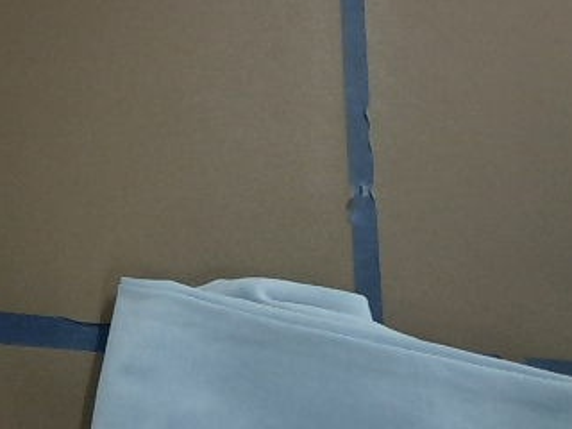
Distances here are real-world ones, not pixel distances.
* **est. distance the point at (512, 29) to the point at (304, 240):** 13.5 cm
* **distance from camera to the point at (512, 29):** 35.2 cm
* **depth of the point at (272, 292):** 28.2 cm
